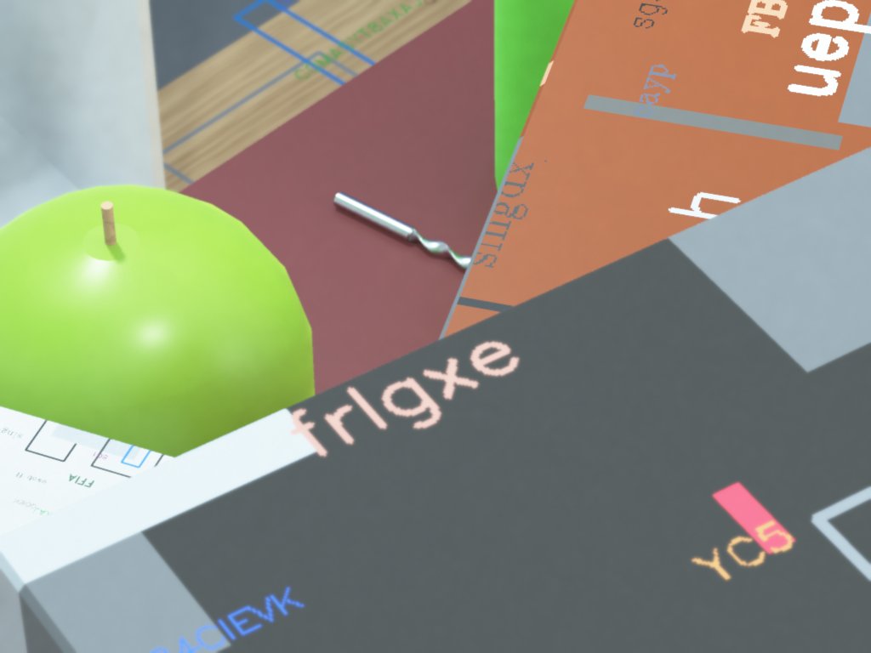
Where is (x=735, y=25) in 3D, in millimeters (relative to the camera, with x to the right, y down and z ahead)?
(48, -49, 566)

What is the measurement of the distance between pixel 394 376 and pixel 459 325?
15.1 centimetres

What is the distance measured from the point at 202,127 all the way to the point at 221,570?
167.5cm

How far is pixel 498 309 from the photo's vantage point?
518mm

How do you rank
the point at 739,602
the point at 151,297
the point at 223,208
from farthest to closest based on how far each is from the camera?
the point at 223,208
the point at 151,297
the point at 739,602

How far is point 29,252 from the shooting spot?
2.424ft

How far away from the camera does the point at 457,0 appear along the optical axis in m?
2.094

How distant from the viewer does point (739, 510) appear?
13.79 inches

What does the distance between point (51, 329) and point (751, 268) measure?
36.8 cm

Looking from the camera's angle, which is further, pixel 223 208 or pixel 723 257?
pixel 223 208

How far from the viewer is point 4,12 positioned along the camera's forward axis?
1939mm

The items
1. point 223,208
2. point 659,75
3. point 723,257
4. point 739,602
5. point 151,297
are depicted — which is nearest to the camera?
point 739,602

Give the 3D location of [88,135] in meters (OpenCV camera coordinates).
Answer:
(-0.189, -0.104, 1.916)

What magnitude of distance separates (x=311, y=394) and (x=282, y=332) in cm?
2.1

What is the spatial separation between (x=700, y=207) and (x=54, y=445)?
203 mm

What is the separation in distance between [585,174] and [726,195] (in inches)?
0.87

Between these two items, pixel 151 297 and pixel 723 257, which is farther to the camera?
pixel 151 297

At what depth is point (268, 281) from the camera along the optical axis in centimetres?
74.7

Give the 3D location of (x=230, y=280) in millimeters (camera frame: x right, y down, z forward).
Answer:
(-43, -10, 738)

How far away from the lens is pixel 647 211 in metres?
0.534

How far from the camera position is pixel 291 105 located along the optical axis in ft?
6.641

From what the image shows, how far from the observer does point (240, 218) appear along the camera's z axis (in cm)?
85.7
